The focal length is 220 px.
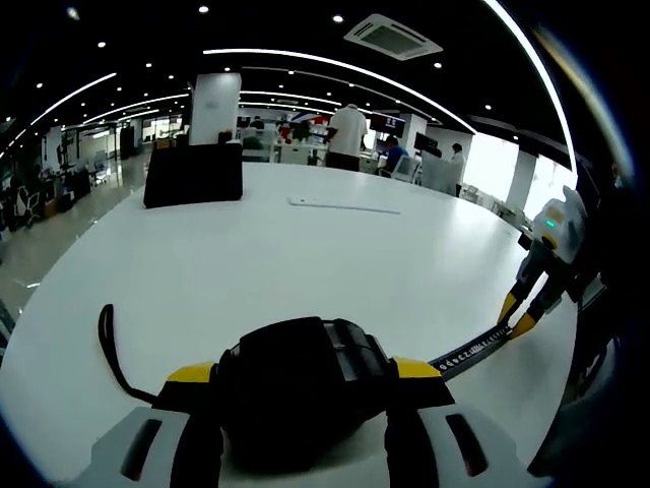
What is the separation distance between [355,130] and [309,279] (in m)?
2.964

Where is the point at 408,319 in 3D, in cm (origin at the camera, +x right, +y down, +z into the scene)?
(10.4, 6.8, 20.9)

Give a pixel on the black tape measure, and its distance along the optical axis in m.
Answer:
(304, 378), 0.066 m

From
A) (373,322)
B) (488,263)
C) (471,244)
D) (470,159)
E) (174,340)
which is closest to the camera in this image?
(174,340)

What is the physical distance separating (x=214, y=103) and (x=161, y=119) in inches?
77.27

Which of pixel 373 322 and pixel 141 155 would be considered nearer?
pixel 373 322

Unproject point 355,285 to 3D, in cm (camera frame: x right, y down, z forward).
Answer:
(5.1, 3.4, 24.9)

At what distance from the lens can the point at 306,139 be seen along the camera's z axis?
3.272 metres

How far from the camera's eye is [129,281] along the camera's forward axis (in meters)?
0.185

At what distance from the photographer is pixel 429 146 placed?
3518 millimetres

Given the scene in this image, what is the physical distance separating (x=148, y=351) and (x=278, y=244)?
218 mm

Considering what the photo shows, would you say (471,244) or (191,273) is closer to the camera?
(191,273)

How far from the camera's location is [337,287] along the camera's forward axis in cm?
24.2

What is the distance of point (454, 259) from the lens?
35.3 cm

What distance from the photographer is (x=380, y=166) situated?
334.3 cm

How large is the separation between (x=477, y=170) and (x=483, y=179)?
348 millimetres

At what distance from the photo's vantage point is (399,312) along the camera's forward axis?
0.712 ft

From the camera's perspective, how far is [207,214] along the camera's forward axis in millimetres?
360
